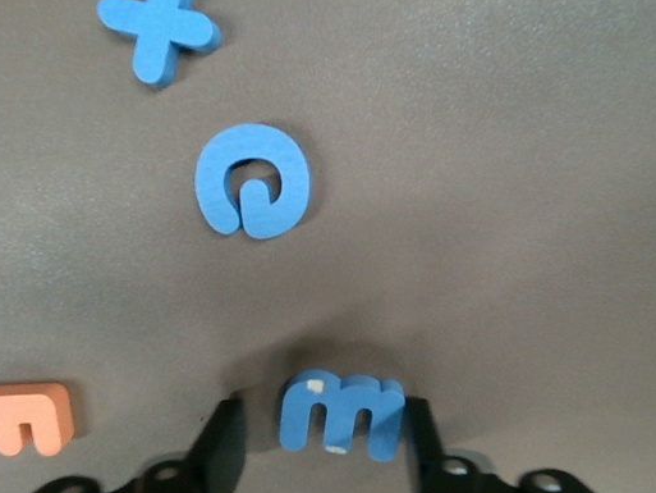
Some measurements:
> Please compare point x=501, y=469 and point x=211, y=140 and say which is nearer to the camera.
It's point x=211, y=140.
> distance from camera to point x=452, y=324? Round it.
Maybe 15 cm.
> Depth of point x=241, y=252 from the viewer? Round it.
15 cm, roughly.
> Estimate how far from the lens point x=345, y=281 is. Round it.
Approximately 15 cm.
